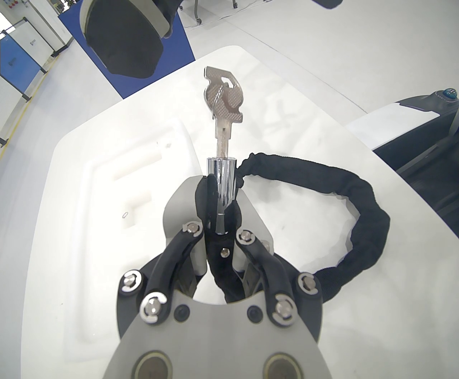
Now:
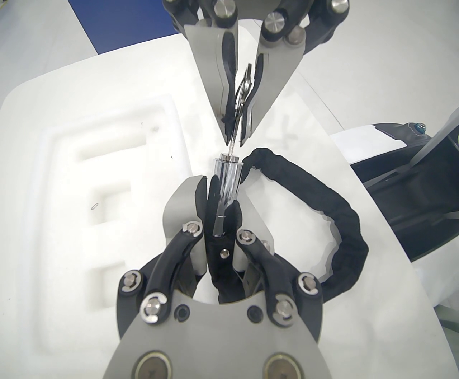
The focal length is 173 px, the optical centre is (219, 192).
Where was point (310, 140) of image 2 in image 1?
[312, 125]
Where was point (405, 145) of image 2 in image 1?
[437, 115]
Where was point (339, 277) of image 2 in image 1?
[357, 252]
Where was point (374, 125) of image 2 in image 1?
[398, 102]
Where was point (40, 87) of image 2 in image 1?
[81, 132]
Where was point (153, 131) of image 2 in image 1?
[167, 147]
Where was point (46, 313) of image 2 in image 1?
[88, 308]
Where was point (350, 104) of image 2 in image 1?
[371, 89]
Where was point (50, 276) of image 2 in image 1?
[92, 276]
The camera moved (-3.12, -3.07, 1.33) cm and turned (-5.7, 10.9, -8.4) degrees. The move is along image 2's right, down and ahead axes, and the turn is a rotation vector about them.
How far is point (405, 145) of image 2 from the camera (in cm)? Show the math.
Same point in image 1: (437, 115)
Lens distortion: too large to triangulate
Depth by eye ≈ 54.2 cm
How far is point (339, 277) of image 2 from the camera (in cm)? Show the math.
Same point in image 1: (357, 252)
Lens distortion: too large to triangulate
Depth by eye ≈ 16.4 cm
